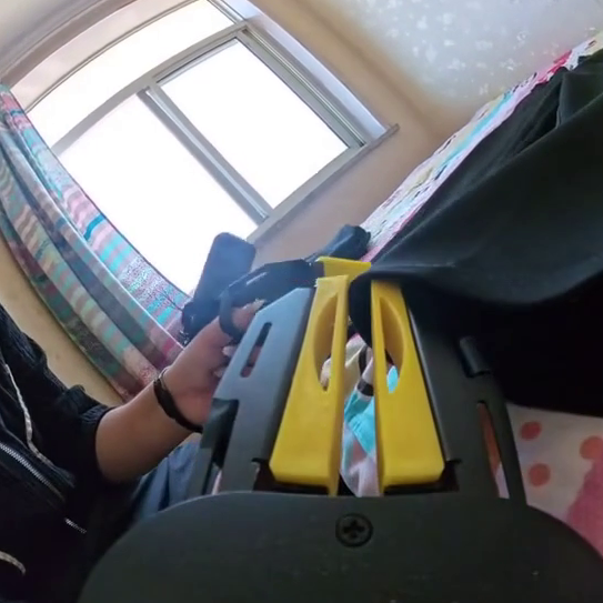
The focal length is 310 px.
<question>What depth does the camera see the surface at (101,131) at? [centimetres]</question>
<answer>around 162.5 cm</answer>
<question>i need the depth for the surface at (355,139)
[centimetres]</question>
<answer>around 200.2 cm</answer>
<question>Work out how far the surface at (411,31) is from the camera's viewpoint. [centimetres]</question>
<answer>around 136.1 cm</answer>
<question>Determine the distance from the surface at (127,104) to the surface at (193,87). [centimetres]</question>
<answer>around 46.6 cm</answer>
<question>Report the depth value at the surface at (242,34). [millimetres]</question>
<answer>around 1818 mm</answer>
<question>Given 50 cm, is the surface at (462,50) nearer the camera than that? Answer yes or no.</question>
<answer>no</answer>
